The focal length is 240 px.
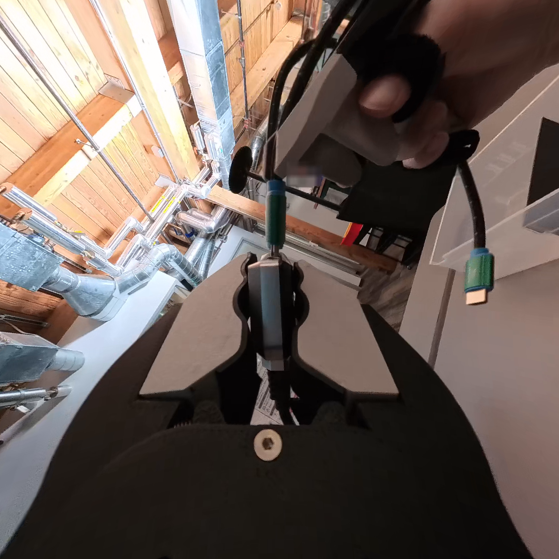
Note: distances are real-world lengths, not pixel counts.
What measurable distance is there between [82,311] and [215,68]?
270.0cm

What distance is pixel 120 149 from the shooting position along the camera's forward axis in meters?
2.66

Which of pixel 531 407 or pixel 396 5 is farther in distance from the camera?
pixel 531 407

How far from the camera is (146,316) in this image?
2.75 metres

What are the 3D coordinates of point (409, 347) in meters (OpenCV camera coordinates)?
(0.040, 0.021, 0.077)

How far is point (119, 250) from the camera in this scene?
303.2 cm

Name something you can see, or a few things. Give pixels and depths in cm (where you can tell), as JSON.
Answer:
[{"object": "clear acrylic bin", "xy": [491, 237]}, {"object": "grey table", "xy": [503, 409], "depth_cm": 31.0}, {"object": "green HDMI plug", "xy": [276, 218], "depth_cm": 12.4}, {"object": "small grey metal switch", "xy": [268, 312], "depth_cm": 9.2}]

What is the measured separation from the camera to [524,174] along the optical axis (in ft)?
1.38

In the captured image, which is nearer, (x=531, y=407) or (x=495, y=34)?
(x=495, y=34)

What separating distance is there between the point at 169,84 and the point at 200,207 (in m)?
1.67

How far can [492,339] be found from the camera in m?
0.37

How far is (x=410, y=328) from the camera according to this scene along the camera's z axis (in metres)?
0.61

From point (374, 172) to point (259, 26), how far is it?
4.86 m

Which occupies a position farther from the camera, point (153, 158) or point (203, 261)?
point (203, 261)

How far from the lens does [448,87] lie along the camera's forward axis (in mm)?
147

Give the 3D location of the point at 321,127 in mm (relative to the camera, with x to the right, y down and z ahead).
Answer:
(19, -71, 112)

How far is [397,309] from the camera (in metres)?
2.56

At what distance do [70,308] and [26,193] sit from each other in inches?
56.48
